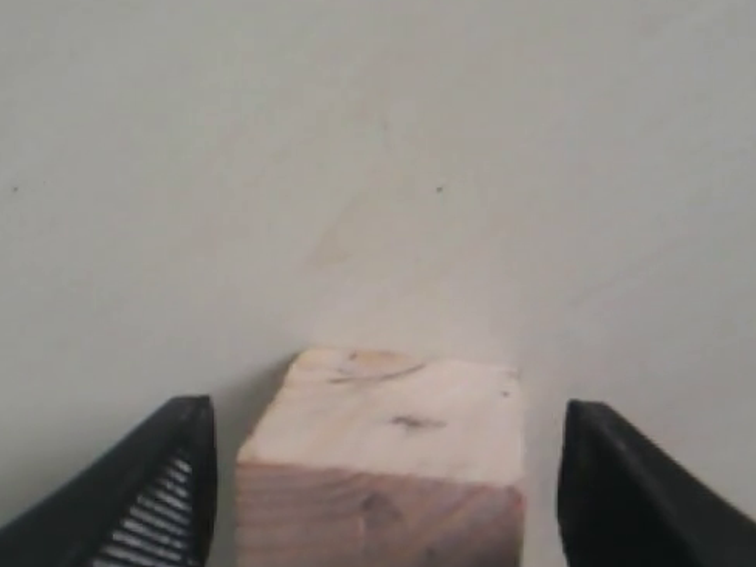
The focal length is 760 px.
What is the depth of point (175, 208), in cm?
13.5
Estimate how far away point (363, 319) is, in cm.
13.6
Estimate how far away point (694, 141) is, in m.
0.123
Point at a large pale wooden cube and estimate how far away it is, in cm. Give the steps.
Location: (381, 504)
Edge pixels: (237, 503), (522, 503)
Size in the image = 522 - 237 = 285 px
Real size ≈ 3.7 cm
Distance = focal length · real size / size in the image = 760 · 3.7 / 285 = 9.9 cm
